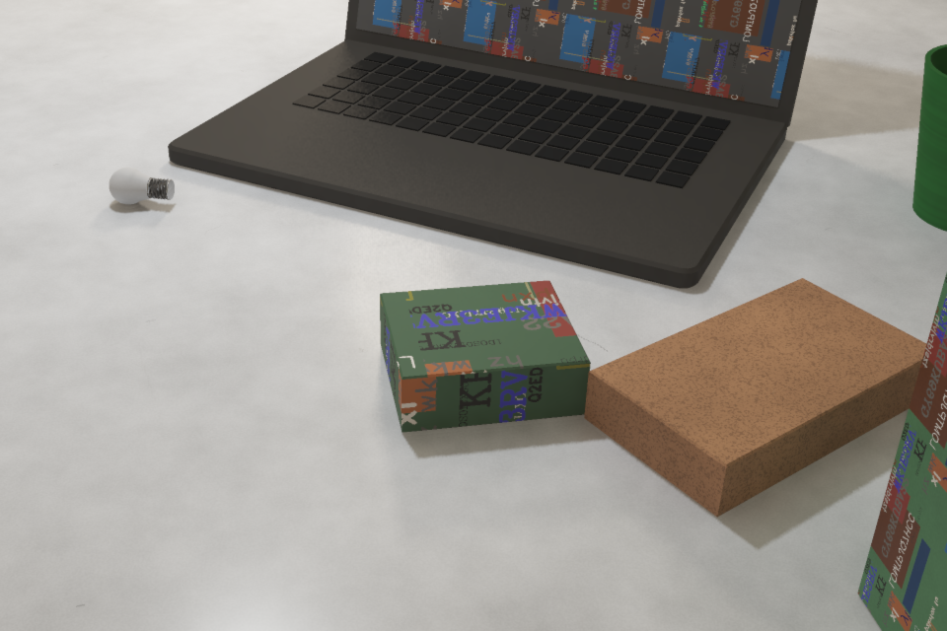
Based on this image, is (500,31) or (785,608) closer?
(785,608)

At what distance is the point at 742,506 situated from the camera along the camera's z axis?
1.547 ft

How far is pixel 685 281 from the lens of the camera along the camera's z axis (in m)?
0.610

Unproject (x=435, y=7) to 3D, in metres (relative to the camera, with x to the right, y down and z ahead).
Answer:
(-0.027, -0.221, 0.852)

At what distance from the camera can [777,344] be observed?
0.523m

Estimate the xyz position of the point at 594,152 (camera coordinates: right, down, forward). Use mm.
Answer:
(74, -99, 724)

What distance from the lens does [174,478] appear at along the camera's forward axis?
0.475m

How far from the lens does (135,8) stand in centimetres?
97.0

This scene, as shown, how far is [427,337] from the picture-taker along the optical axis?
1.691ft

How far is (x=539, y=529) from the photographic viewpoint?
1.497ft

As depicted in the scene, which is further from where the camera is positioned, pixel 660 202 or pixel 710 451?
pixel 660 202

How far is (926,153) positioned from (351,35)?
1.389ft

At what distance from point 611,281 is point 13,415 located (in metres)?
0.296

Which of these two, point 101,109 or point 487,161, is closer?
point 487,161

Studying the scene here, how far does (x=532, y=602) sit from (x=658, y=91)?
467mm

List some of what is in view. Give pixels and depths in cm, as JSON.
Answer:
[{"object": "box", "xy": [756, 392], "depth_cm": 49.2}]

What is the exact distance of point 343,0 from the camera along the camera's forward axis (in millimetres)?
1004

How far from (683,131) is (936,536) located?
0.421 metres
